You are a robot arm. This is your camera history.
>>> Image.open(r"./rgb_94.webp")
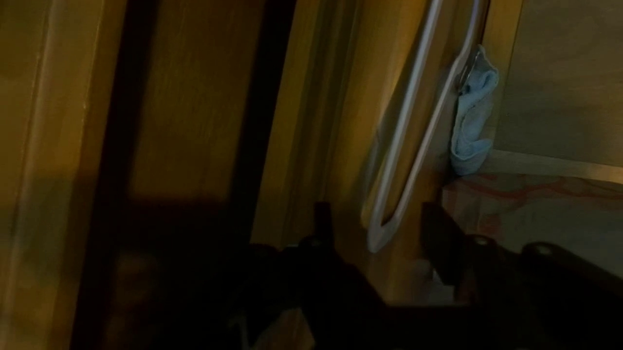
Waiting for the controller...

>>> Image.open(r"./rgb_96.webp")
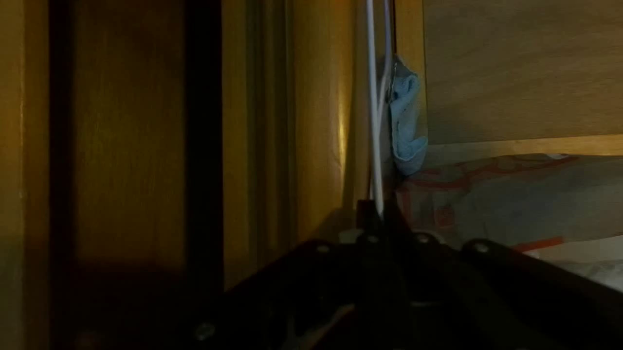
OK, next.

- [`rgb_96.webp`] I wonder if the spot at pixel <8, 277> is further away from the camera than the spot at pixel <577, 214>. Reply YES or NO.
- NO
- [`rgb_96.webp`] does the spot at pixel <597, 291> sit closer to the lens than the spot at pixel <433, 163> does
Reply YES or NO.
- YES
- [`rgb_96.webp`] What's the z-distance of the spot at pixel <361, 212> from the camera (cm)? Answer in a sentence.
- Its depth is about 15.8 centimetres.
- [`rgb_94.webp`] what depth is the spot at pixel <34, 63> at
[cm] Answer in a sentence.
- I'd say 15.9 centimetres.
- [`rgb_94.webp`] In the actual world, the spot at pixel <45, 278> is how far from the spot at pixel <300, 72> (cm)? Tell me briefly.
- Best guess: 19.3 centimetres.
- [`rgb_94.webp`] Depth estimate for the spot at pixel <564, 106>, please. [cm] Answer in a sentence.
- I'd say 48.6 centimetres.
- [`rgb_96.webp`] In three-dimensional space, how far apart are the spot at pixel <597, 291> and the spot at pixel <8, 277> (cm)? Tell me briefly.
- About 19.8 centimetres.
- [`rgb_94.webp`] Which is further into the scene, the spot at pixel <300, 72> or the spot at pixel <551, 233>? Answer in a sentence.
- That's the spot at pixel <551, 233>.
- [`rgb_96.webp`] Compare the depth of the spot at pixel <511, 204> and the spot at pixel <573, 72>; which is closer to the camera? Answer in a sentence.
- The spot at pixel <511, 204> is the nearer one.
